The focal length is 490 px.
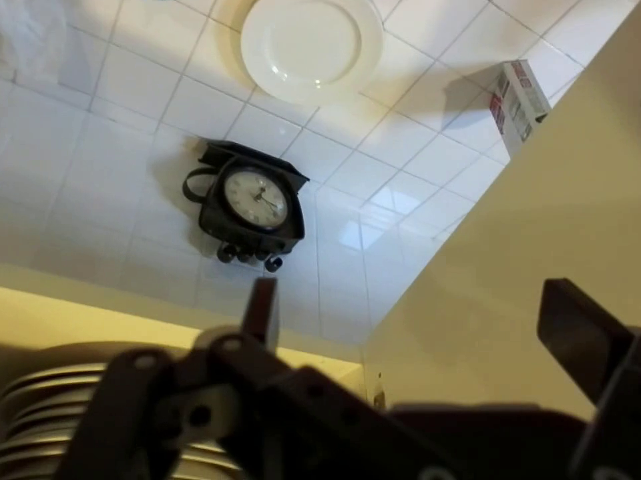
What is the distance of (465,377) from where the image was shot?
0.368 m

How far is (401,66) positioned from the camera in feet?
2.508

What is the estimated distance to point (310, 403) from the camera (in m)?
0.088

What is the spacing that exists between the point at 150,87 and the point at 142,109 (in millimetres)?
49

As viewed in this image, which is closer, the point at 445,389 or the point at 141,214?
the point at 445,389

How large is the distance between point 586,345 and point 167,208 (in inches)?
28.84

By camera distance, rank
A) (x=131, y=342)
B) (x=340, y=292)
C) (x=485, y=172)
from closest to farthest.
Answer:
(x=131, y=342) < (x=340, y=292) < (x=485, y=172)

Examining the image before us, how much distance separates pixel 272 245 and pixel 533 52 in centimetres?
51.0

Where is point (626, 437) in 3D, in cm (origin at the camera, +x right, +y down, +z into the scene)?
(4.9, 3.2, 7.9)

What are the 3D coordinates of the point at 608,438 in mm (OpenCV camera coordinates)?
(45, 31, 77)

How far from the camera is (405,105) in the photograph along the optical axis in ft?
2.720

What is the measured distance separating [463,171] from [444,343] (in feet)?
2.112

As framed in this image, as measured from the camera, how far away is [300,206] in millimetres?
886

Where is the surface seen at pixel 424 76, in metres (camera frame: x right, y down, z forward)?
(0.166, -0.262, 0.783)

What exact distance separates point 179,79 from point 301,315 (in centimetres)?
42.9

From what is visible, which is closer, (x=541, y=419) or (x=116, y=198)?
(x=541, y=419)

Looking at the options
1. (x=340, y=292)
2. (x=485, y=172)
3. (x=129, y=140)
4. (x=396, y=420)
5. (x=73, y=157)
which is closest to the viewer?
(x=396, y=420)

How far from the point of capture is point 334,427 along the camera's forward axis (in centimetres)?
8.2

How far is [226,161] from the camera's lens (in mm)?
859

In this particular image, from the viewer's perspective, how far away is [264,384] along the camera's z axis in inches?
3.74

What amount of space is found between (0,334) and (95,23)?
19.25 inches

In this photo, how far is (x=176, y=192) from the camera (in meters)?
0.813

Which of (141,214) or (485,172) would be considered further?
(485,172)
